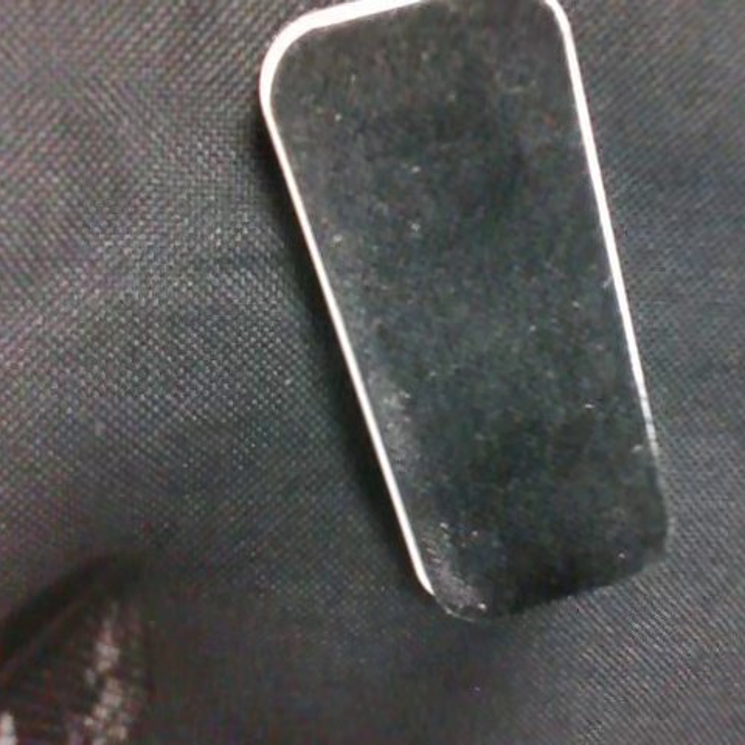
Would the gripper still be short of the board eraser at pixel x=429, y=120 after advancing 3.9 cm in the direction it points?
Yes.
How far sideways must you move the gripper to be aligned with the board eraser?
It's 1.3 cm to the left.
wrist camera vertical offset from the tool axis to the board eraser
Around 5.3 cm up, I think.
